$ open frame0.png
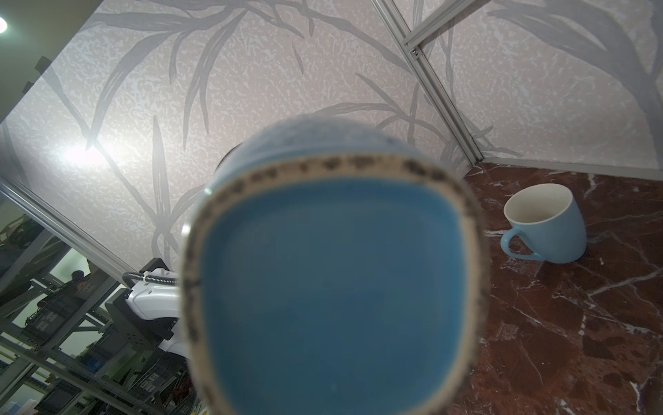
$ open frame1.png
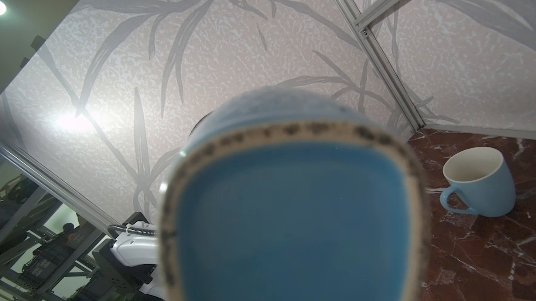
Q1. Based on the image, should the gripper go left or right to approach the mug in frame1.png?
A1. Right

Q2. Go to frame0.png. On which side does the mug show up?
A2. Right

